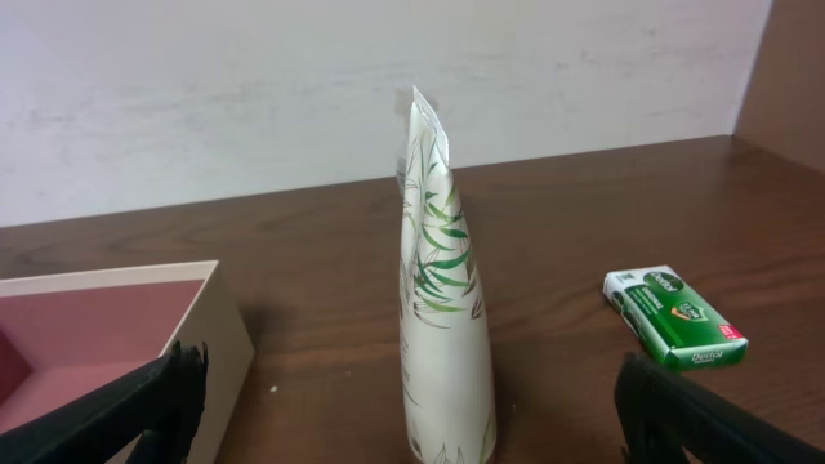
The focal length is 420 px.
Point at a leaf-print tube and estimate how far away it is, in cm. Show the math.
Location: (445, 353)
Endpoints: (401, 279), (477, 274)
Span in pixels = √((477 − 401)² + (279 − 274)²) = 76 px
Actual span ≈ 3.2 cm
Depth = focal length × actual span / span in pixels = 420 × 3.2 / 76 = 17.7 cm
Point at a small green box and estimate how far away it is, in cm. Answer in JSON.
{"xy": [689, 337], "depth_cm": 27.4}
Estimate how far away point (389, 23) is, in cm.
50.1
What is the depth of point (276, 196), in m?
0.593
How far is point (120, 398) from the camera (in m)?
0.070
